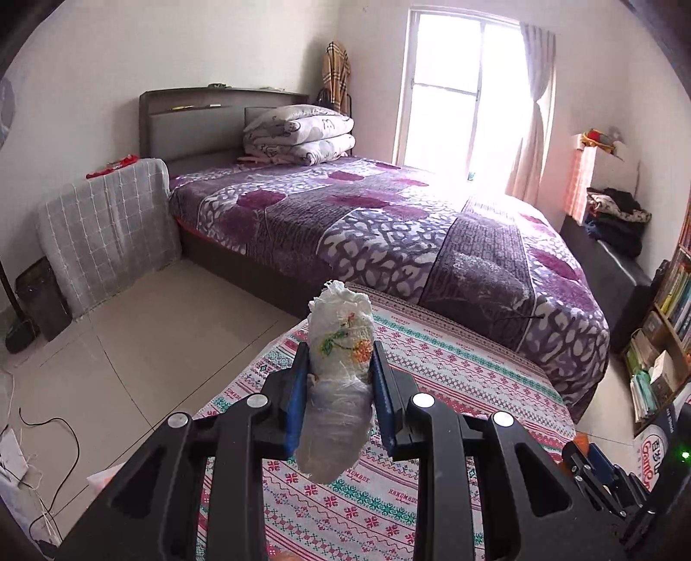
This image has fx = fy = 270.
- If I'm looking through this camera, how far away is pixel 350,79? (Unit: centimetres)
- Around 213.8 cm.
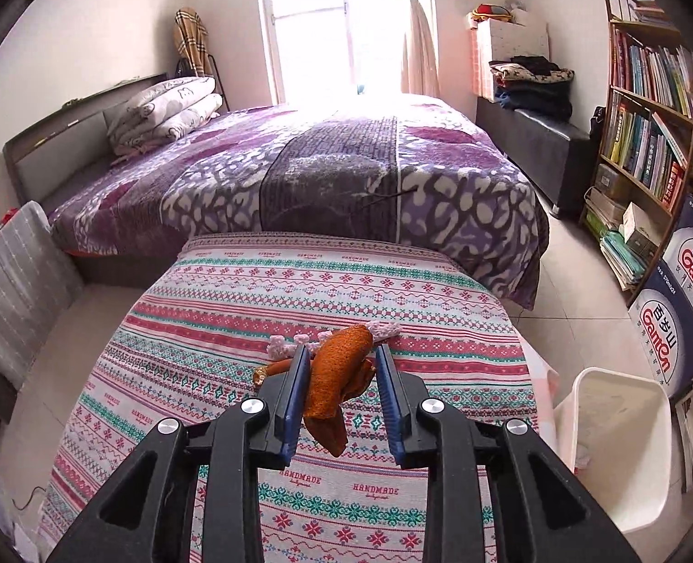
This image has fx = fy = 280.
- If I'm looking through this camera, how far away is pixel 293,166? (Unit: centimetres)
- Around 52.5 cm.
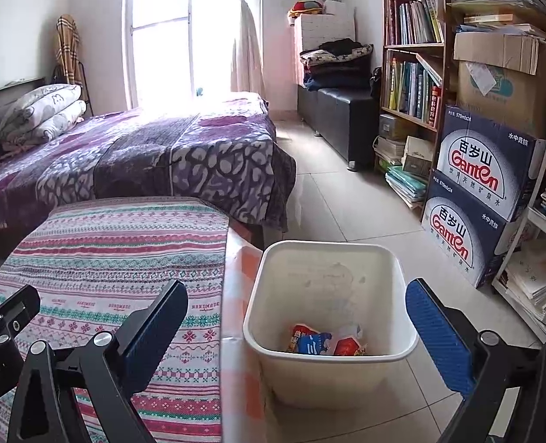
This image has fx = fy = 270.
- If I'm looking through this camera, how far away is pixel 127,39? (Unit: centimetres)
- Around 200.8 cm.
